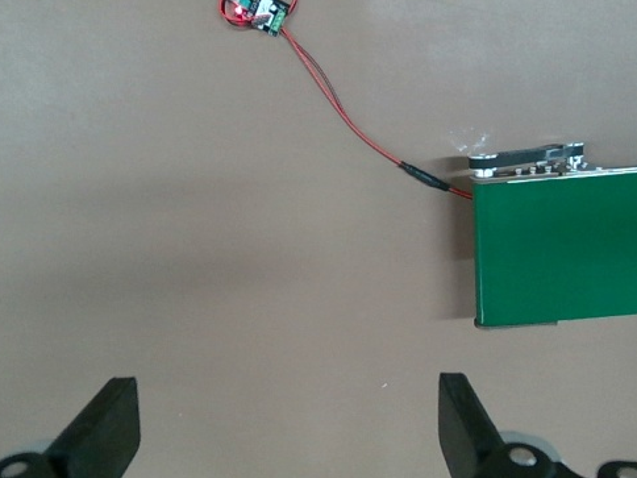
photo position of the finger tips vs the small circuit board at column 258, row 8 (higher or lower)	lower
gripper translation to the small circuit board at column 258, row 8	57 mm to the left; 218 mm up; 372 mm forward
